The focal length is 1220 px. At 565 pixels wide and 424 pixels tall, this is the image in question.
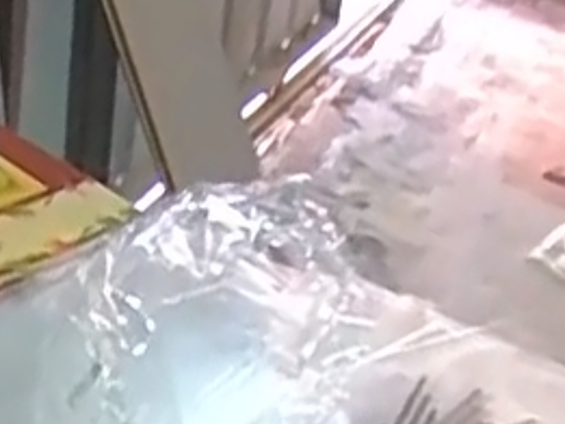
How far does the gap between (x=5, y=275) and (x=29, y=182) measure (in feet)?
0.306

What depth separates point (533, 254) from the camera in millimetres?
2416

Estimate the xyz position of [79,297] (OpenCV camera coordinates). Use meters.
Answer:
(-0.092, 0.039, 0.548)

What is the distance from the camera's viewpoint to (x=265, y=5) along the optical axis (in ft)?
9.077

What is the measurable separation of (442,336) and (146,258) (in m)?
0.183

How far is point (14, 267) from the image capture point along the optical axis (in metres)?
0.646

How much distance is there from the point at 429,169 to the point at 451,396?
2198 mm

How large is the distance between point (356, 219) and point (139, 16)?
1.353 meters

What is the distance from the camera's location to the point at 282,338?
62.0cm

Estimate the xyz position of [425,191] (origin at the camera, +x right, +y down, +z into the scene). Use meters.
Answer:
(0.314, -0.046, 2.716)

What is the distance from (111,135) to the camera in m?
1.839

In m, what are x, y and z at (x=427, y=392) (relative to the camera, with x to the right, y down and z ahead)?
(0.072, 0.090, 0.619)

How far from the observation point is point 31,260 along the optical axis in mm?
653

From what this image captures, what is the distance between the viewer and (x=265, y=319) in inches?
24.56

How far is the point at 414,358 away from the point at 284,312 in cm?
7.6

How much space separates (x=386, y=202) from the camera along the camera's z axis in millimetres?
2668

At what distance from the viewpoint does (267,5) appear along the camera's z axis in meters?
2.764

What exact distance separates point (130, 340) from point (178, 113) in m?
0.853
